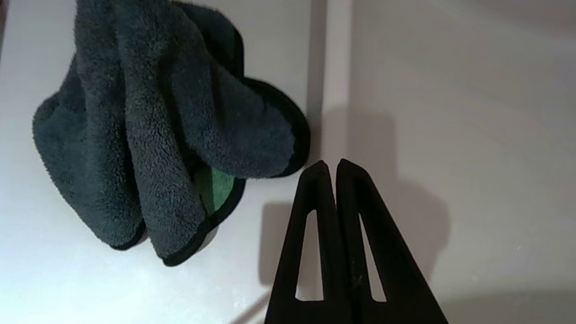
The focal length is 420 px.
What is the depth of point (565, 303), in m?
0.315
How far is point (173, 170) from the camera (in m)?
0.217
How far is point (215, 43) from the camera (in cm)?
27.9
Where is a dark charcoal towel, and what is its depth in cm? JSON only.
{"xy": [159, 127], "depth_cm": 19.8}
